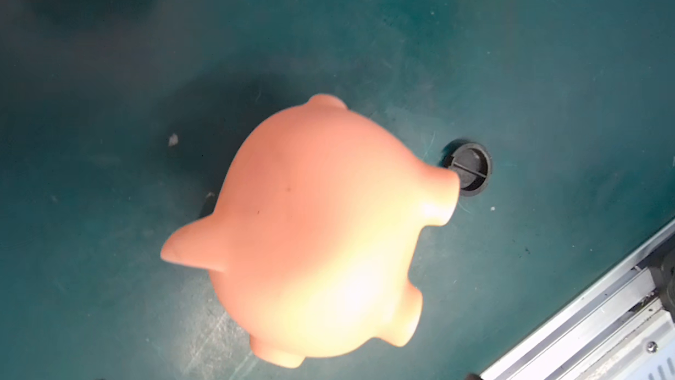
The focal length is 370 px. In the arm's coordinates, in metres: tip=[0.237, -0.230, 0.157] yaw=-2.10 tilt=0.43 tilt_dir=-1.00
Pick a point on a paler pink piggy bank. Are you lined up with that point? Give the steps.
Paler pink piggy bank: pixel (306, 240)
Spot straight below the gripper: (258, 282)
Offset right in the image ≈ 0.019 m
Offset up in the image ≈ 0.016 m
Image right, in the arm's axes = (cos(yaw), sin(yaw)) = (cos(-2.10), sin(-2.10)) = (-0.505, -0.863)
Image up, in the arm's axes = (-sin(yaw), cos(yaw)) = (0.863, -0.505)
Move = offset right × image right + offset up × image up = 0.019 × (-0.505, -0.863) + 0.016 × (0.863, -0.505) = (0.004, -0.024) m
Target = tip + move = (0.237, -0.230) + (0.004, -0.024) = (0.241, -0.254) m
Length of the move = √(0.004² + (-0.024)²) = 0.024 m
Lined up (within 0.02 m)? 0.024 ≥ 0.02, so no
